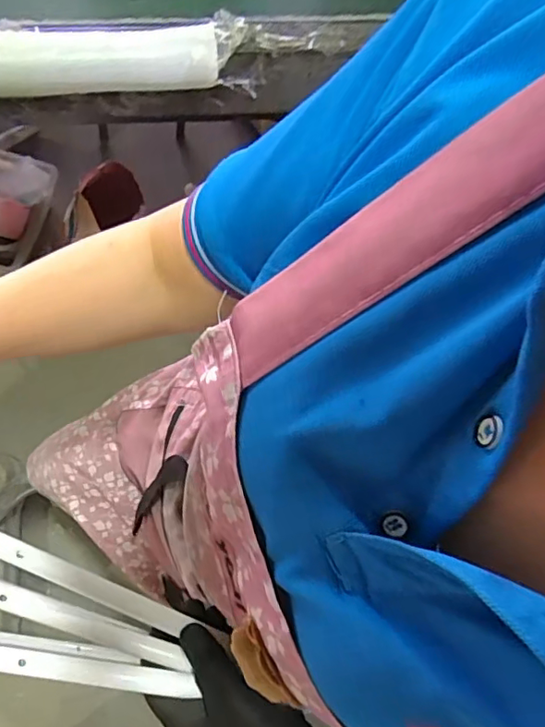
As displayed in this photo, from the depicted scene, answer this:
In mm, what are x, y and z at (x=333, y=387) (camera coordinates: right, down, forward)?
(20, 12, 228)

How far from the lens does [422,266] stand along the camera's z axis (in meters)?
0.222

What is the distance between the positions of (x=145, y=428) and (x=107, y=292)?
28.4 centimetres

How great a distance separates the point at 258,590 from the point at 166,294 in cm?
19.8

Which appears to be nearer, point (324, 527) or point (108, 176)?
point (324, 527)

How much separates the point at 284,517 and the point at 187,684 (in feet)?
0.627

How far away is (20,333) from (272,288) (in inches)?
7.59

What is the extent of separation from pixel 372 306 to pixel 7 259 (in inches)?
61.28

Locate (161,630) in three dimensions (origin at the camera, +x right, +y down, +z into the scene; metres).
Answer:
(-0.079, 0.190, 0.365)

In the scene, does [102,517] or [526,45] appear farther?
[102,517]

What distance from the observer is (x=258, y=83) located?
872 mm

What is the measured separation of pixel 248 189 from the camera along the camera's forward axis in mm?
319

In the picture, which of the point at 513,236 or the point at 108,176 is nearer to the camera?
the point at 513,236

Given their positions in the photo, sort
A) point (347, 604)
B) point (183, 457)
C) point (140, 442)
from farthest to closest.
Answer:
point (140, 442) → point (183, 457) → point (347, 604)

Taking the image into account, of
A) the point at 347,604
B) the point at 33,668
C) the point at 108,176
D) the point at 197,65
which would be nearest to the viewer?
the point at 347,604

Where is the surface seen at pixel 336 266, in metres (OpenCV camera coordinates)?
(0.021, -0.035, 0.235)

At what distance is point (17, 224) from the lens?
1.523 m

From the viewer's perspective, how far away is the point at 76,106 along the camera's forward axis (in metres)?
0.838

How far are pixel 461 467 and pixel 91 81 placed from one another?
0.780 meters

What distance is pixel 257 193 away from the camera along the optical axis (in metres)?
0.315

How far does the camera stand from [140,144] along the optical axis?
1.828 metres

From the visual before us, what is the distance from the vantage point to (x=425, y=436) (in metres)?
0.215

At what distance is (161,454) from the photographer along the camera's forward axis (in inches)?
21.48
